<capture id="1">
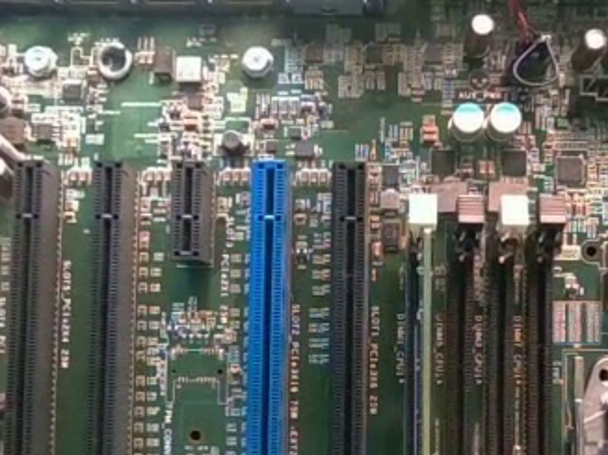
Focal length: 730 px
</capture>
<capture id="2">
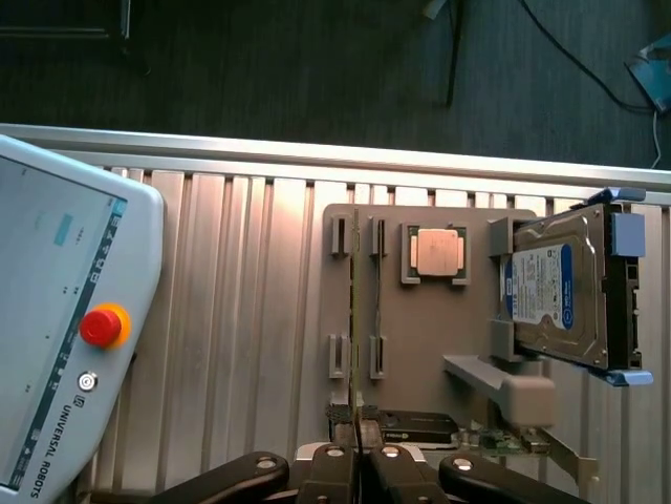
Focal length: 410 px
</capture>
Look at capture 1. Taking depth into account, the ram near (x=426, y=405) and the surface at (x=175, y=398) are 2.6 inches apart.
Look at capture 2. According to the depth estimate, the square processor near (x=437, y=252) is 15.0 inches from the camera.
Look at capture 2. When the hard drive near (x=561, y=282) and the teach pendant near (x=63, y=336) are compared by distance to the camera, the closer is the hard drive.
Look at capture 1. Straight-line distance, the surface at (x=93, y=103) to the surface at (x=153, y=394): 3.1 inches.
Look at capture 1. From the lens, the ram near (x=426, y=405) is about 6.9 inches away.
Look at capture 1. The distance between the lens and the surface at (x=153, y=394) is 7.6 inches.
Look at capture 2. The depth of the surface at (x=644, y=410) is 15.7 inches.
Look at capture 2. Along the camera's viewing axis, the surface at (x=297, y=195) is 16.0 inches out.
